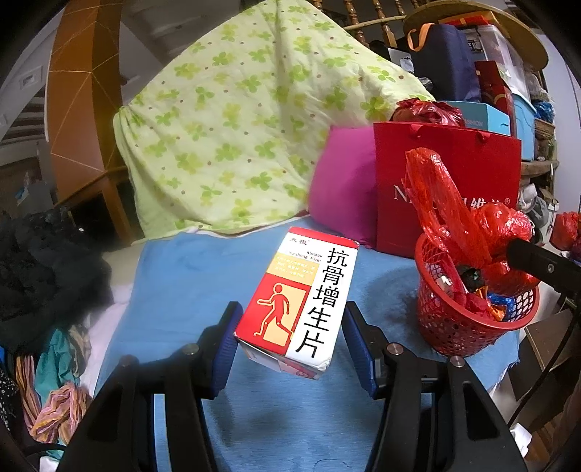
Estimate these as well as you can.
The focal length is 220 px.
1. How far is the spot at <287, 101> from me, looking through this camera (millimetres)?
Roughly 862 mm.
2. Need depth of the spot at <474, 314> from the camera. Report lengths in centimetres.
Roughly 18.0 cm.
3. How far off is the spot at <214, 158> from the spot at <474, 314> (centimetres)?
Roughly 110.2 cm.
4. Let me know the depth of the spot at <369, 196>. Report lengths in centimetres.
Roughly 54.0 cm.
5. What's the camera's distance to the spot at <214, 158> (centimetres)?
Roughly 97.1 cm.
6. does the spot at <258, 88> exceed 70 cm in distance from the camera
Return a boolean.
True
